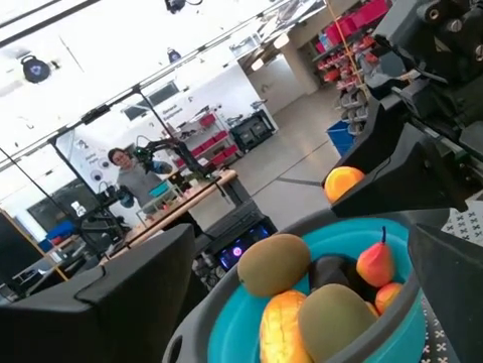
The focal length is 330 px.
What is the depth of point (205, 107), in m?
5.05
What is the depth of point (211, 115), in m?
5.09
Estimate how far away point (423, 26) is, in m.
0.17
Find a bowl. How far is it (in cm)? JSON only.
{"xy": [214, 338], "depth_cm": 27.9}
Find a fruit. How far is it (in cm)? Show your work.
Position in the image: (275, 261)
Edge pixels: (239, 280), (308, 250)
Apparent span = sqrt((308 - 239)^2 + (280 - 250)^2) = 75 px
Actual span: about 6.9 cm
Distance = focal length * actual span / apparent span = 330 * 6.9 / 75 = 30.4 cm
